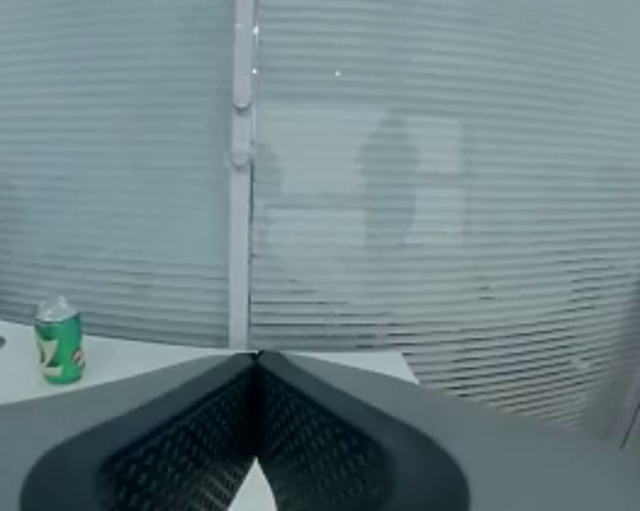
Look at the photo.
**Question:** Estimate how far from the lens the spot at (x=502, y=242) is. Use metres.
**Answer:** Roughly 0.691 m

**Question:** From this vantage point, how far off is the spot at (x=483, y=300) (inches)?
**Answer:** Roughly 28.3 in

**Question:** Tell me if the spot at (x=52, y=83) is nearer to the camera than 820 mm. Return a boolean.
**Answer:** True

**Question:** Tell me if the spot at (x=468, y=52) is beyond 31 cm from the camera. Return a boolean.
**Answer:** True

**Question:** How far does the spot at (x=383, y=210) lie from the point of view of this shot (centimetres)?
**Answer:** Roughly 64.5 cm

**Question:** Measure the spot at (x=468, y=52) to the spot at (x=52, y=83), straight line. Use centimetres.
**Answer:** Roughly 78.2 cm

